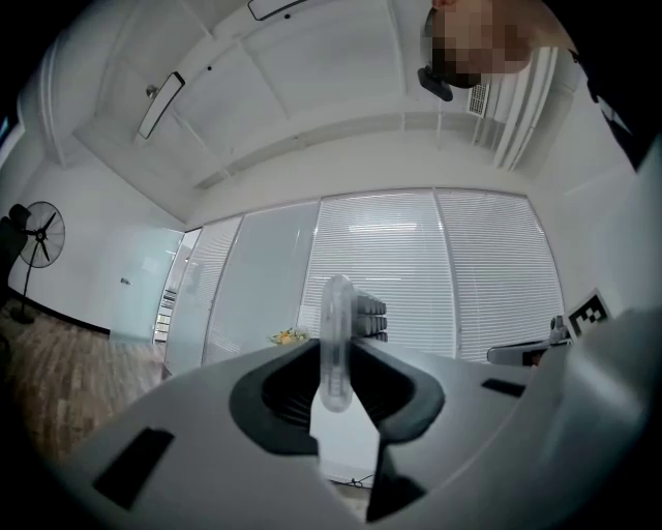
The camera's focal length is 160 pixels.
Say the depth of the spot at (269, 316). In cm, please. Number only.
114
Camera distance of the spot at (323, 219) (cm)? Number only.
131
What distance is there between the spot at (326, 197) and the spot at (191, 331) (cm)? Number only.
204
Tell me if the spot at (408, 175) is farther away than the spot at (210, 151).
Nope
